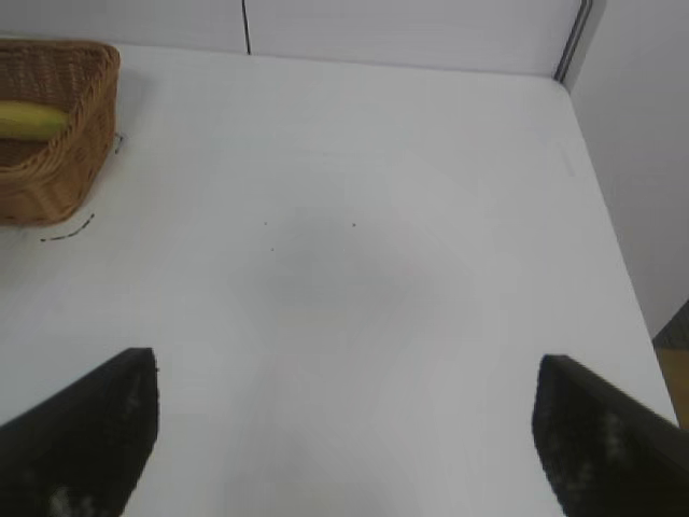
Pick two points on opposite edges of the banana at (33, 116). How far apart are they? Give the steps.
Actual size ~ 3.7 cm
Edge pixels: (32, 140), (34, 104)
Size in the image = sqrt((34 - 32)**2 + (140 - 104)**2) = 36 px
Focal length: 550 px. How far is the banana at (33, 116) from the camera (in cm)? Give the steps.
Distance from the camera = focal length * actual size / size in the image = 550 * 3.7 / 36 = 56.5 cm
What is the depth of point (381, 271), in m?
0.473
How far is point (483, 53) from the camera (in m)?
0.697
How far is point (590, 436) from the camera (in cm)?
9.9
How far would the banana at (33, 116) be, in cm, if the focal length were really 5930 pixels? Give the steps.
Distance from the camera = focal length * actual size / size in the image = 5930 * 3.7 / 36 = 609.5 cm
